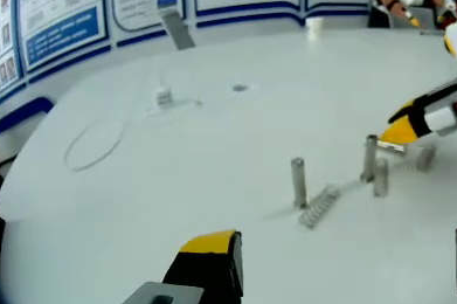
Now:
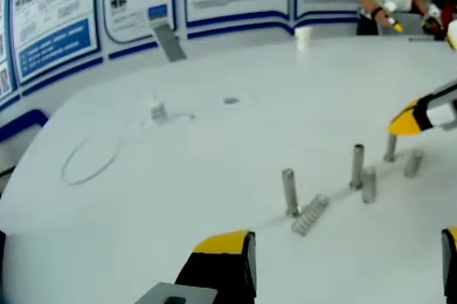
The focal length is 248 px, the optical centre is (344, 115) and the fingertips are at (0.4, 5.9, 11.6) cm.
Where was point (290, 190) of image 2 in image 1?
[299, 179]
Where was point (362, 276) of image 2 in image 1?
[371, 272]
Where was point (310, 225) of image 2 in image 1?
[318, 217]
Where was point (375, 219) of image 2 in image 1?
[385, 213]
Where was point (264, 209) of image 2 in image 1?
[270, 200]
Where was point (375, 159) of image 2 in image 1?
[387, 152]
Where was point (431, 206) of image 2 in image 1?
[444, 201]
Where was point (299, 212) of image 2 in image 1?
[308, 203]
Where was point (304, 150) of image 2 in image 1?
[314, 139]
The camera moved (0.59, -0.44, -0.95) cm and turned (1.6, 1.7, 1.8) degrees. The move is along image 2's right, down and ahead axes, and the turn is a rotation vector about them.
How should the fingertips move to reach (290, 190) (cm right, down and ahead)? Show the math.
Match in image 1: (299, 179)
Lens distortion: small
With the camera's turn undone = (299, 179) rotated by (-1.6, -1.7, -1.8) degrees = (293, 188)
Disparity in x = 293 − 290 = 3 px, too small to triangulate
Estimated depth ≈ 22.7 cm
Right of the camera ≈ -5.2 cm
Down from the camera ≈ 7.1 cm
From the fingertips = (right, down, depth) − fingertips = (-5.2, 7.1, 22.7) − (0.4, 5.9, 11.6) = (-5.6, 1.2, 11.1) cm
Between the fingers? no
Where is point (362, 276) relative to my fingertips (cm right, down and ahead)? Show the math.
Match in image 1: (371, 272)
Lens distortion: too large to triangulate
Estimated depth ≈ 18.5 cm
Right of the camera ≈ 1.6 cm
Down from the camera ≈ 14.1 cm
From the fingertips = (right, down, depth) − fingertips = (1.6, 14.1, 18.5) − (0.4, 5.9, 11.6) = (1.2, 8.2, 6.9) cm
Between the fingers? no
